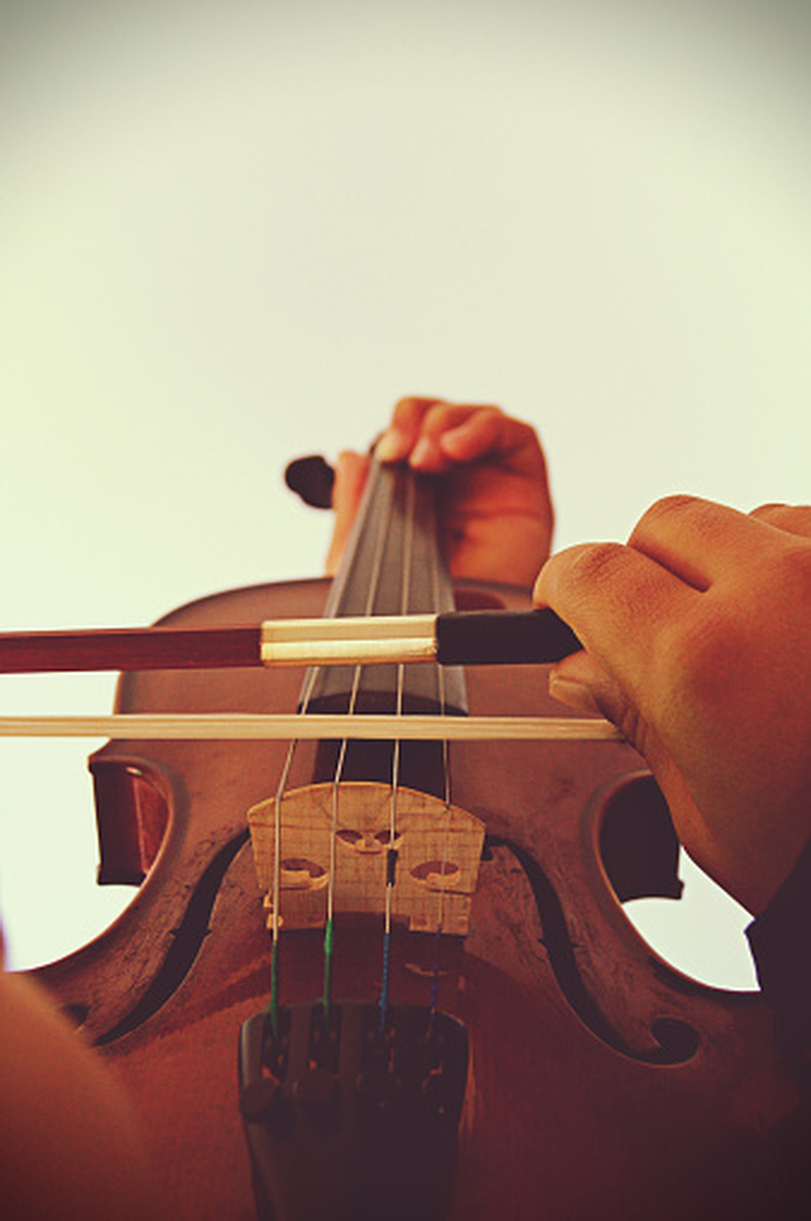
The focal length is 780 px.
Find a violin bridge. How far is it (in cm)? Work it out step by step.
Location: (368, 857)
Endpoints: (253, 845), (478, 867)
Size in pixels = √((478 - 253)² + (867 - 845)²) = 226 px
Actual size ≈ 4.0 cm
Distance = focal length · actual size / size in pixels = 780 · 4.0 / 226 = 13.8 cm
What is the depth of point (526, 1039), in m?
0.127
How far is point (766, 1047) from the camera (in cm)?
13.1
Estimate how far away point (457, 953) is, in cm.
13.7
